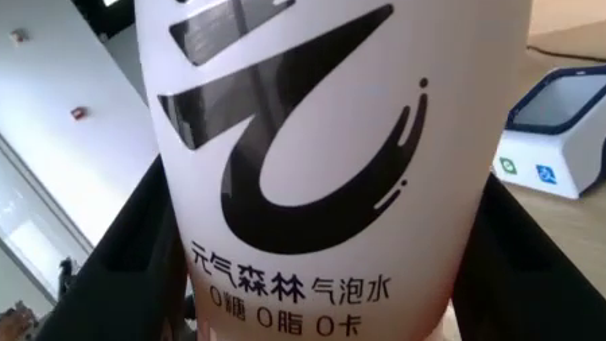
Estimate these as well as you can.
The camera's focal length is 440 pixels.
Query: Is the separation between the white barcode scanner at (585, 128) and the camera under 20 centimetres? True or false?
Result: false
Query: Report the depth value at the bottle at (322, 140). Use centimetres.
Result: The camera is 6.4 centimetres from the bottle at (322, 140).
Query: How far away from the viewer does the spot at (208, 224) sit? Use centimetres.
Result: 7.6 centimetres.
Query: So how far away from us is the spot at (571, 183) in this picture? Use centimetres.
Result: It's about 37.3 centimetres away.
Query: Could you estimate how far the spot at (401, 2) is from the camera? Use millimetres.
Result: The spot at (401, 2) sits about 56 millimetres away.
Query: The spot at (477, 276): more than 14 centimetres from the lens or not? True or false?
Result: false
